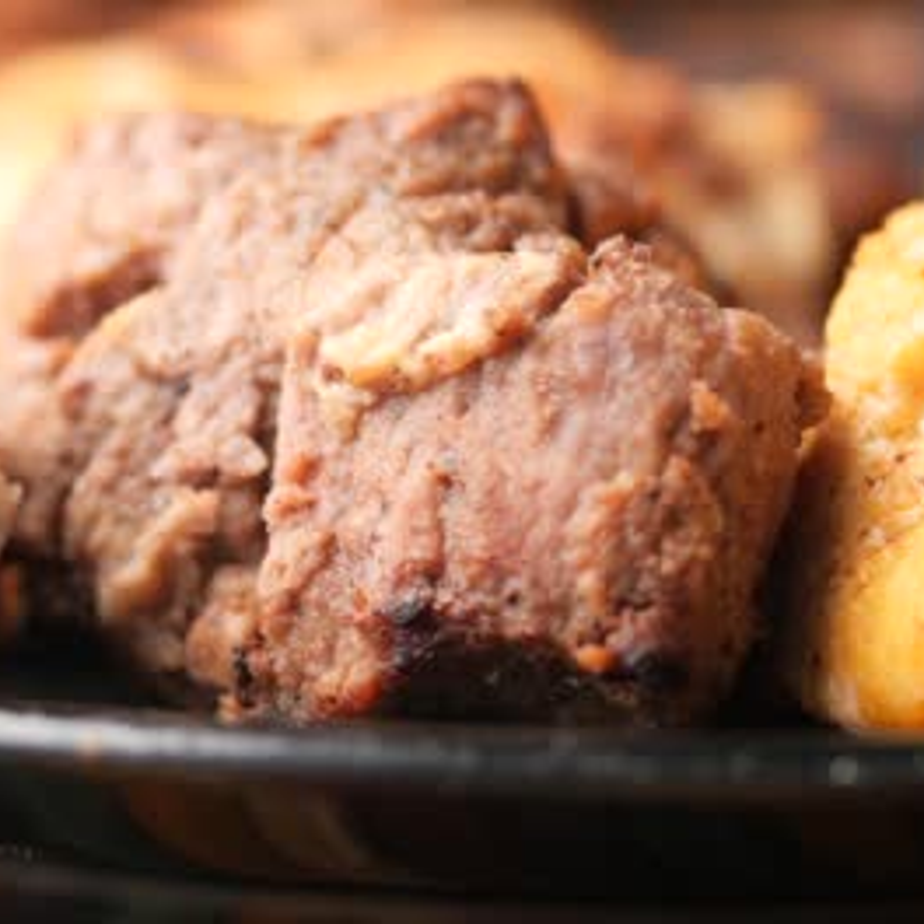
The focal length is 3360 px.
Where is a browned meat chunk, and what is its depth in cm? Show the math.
Pixel: (393, 421)
Opposite edges: (22, 302), (771, 533)
Apparent span = √((771 - 22)² + (533 - 302)²) = 784 px
True span ≈ 5.0 cm
Depth = focal length × true span / apparent span = 3360 × 5.0 / 784 = 21.4 cm
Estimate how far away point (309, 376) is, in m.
0.218
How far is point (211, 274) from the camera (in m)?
0.237
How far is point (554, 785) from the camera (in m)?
0.180
